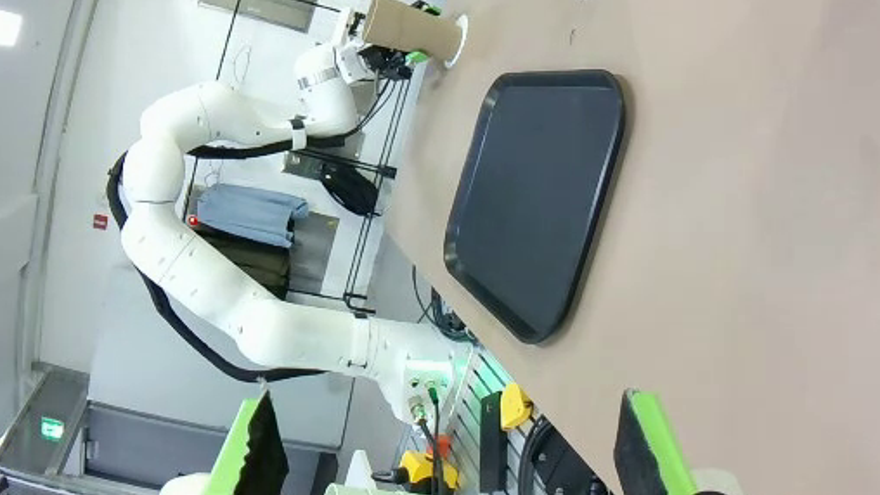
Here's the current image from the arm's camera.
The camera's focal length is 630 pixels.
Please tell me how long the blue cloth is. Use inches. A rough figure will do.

25

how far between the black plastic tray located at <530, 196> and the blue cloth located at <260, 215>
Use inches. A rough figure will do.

147

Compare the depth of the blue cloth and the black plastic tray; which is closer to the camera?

black plastic tray

